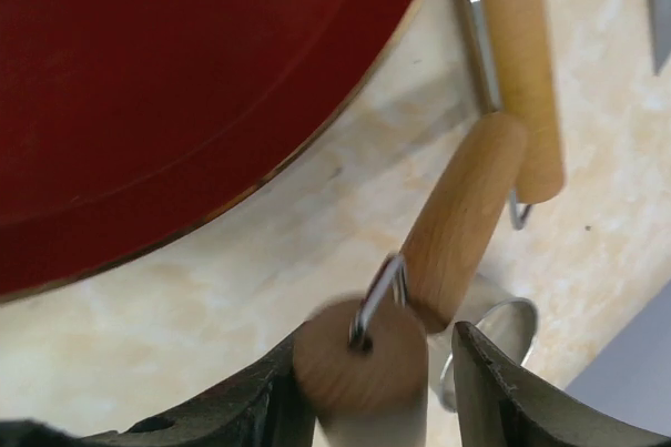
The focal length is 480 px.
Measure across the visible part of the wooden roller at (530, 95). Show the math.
True size ≈ 2.3 cm
Opposite edges: (501, 101), (554, 91)
Size in the image = √((554 − 501)² + (101 − 91)²) = 54 px
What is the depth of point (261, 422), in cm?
8.1
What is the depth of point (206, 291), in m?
0.18
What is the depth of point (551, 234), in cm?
29.6
